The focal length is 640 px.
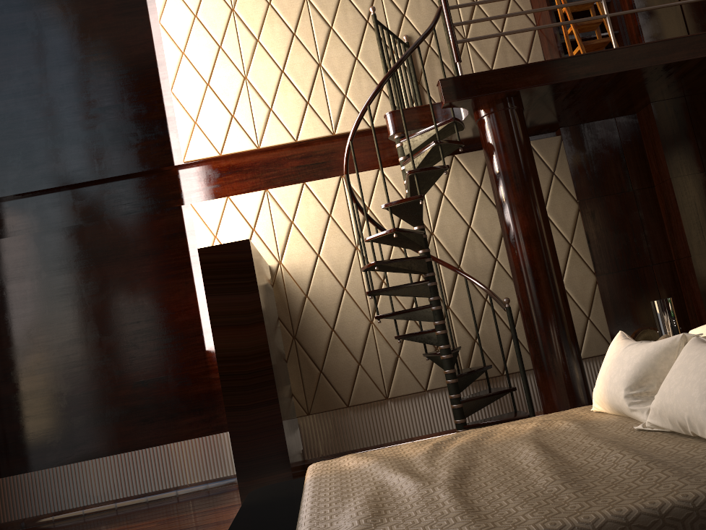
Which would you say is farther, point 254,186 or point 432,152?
point 254,186

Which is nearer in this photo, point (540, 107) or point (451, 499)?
point (451, 499)

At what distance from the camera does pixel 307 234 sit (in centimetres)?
498

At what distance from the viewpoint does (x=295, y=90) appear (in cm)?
513

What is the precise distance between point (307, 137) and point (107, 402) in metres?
2.54

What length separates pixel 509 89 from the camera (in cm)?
409

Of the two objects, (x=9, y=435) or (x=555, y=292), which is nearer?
(x=555, y=292)

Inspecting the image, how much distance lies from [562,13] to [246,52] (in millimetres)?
2475

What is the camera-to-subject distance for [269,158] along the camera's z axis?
515 cm

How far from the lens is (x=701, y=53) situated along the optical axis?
4.17 meters

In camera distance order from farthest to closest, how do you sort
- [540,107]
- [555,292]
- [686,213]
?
[686,213]
[540,107]
[555,292]

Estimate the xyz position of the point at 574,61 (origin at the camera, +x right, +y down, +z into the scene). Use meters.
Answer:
(1.42, -1.30, 4.13)

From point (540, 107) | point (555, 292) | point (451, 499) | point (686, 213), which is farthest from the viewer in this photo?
point (686, 213)

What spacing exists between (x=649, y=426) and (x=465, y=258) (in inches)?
119

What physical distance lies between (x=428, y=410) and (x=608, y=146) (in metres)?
2.54

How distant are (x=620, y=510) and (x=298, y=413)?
3607 mm

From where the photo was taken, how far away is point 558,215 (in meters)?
5.08

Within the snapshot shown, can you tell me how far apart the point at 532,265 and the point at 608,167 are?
1604 millimetres

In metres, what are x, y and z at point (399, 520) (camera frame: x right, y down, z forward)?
(0.12, 0.65, 1.63)

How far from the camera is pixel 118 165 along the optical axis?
503 cm

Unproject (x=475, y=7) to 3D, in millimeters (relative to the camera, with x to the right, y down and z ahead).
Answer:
(1008, -2110, 5278)

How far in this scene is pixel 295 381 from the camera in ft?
15.9

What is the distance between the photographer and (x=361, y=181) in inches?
199
